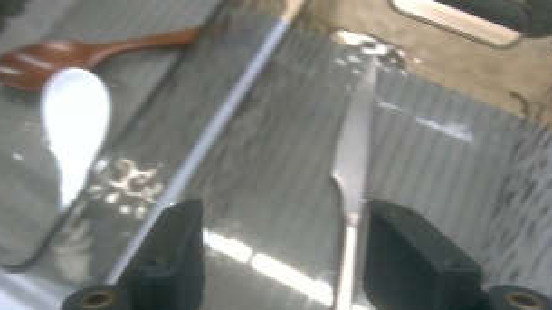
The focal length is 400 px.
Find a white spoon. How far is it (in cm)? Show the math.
Location: (75, 93)
Endpoints: (48, 142), (105, 130)
Apparent span = √((105 − 48)² + (142 − 130)²) = 58 px
Actual span ≈ 3.6 cm
Distance = focal length × actual span / apparent span = 400 × 3.6 / 58 = 24.8 cm
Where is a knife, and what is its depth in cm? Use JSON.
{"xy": [352, 153], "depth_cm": 25.6}
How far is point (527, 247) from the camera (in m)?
0.188
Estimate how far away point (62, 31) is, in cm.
29.7
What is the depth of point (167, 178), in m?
0.245
